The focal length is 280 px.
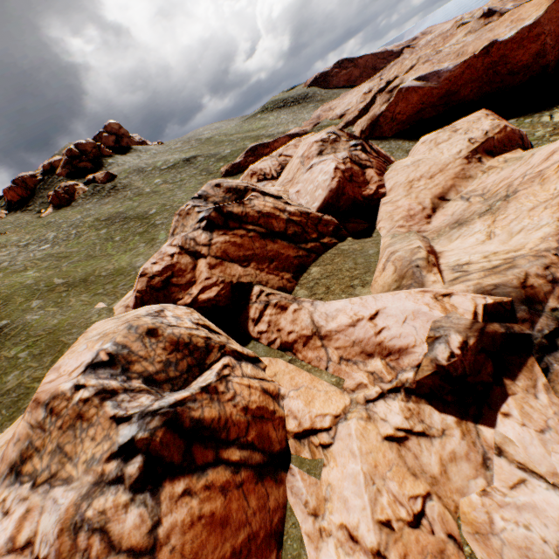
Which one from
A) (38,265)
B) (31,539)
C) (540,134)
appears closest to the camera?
(31,539)

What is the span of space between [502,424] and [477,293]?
567 cm

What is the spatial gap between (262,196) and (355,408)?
18037 millimetres

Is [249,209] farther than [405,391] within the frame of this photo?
Yes

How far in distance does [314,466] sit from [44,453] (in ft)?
31.3

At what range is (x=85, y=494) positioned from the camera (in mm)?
7996

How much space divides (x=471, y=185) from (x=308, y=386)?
68.0ft

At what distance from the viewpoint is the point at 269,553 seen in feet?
30.9

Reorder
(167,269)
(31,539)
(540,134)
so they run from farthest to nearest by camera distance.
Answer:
(540,134) → (167,269) → (31,539)

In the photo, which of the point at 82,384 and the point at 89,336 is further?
the point at 89,336

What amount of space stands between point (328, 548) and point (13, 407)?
20283 mm

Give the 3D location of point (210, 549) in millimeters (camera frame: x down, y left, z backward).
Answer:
(7979, 2050, -8250)

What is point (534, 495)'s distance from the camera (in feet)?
28.0

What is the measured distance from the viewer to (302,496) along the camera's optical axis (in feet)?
34.9

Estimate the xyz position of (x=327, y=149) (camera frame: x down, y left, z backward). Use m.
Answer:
(-13.55, -4.97, -29.20)

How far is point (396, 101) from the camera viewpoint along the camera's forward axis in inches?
1468

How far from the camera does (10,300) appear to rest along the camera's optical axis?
26469mm

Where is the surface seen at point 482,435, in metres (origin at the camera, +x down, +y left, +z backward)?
(5.77, -7.52, -10.34)

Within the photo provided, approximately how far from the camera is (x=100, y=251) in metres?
33.7

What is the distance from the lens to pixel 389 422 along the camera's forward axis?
11.4m

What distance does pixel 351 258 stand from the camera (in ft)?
69.2

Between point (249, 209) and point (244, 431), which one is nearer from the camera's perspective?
point (244, 431)

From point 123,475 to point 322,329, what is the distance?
35.0ft
